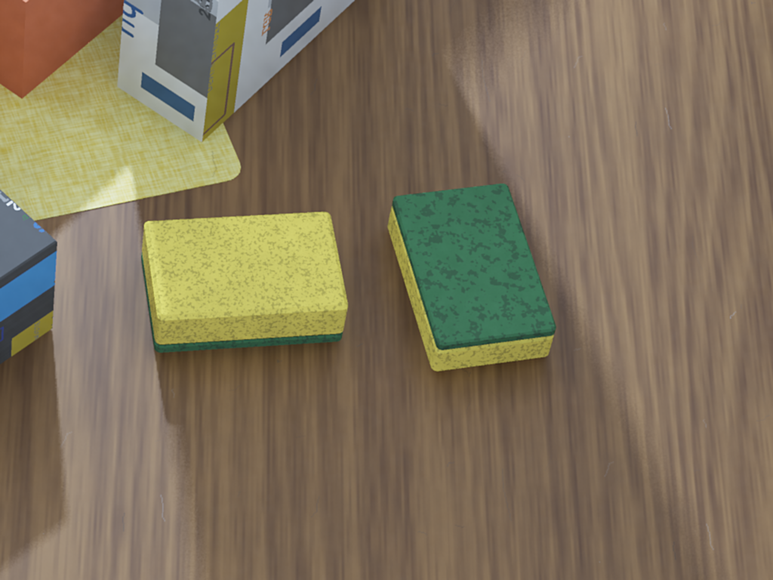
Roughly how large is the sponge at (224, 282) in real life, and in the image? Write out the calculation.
True size ≈ 9.7 cm
Opposite edges: (145, 287), (341, 275)
Size in the image = sqrt((341 - 145)^2 + (287 - 275)^2) = 196 px
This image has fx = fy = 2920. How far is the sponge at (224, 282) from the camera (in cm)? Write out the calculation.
Distance = focal length * true size / size in the image = 2920 * 9.7 / 196 = 144.5 cm
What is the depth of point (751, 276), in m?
1.519
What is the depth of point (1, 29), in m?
1.499
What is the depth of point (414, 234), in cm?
147.6
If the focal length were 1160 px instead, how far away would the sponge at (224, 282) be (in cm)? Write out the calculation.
Distance = focal length * true size / size in the image = 1160 * 9.7 / 196 = 57.4 cm
